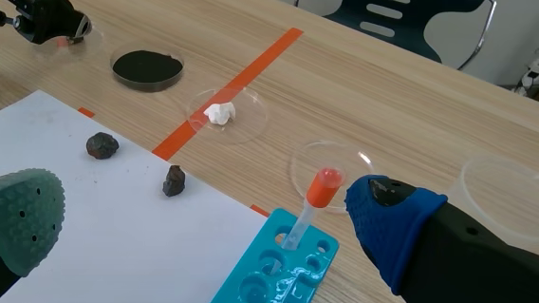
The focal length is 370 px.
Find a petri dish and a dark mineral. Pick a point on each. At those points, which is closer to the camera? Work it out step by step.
Petri dish: pixel (249, 123), depth: about 41.5 cm
Dark mineral: pixel (101, 146), depth: about 35.3 cm
Comparison: 35.3 < 41.5
Answer: dark mineral
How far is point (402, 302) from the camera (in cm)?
30.1
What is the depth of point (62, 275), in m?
0.286
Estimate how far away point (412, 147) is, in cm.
42.0
